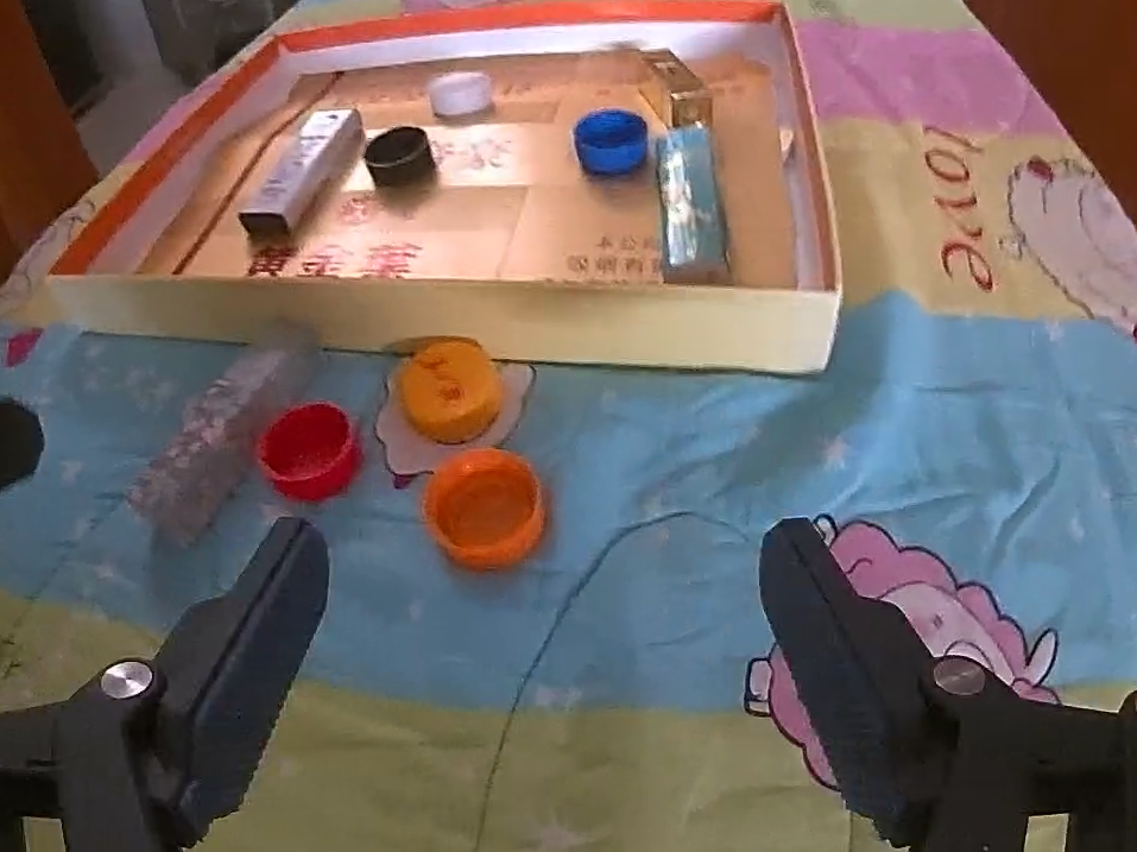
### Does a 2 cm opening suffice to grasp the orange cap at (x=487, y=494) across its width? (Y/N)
N

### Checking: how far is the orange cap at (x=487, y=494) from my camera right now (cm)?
Roughly 18.7 cm

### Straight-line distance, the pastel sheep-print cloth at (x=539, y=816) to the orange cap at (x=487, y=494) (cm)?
Roughly 8.3 cm

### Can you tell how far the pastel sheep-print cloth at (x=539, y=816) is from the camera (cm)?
Roughly 13.2 cm

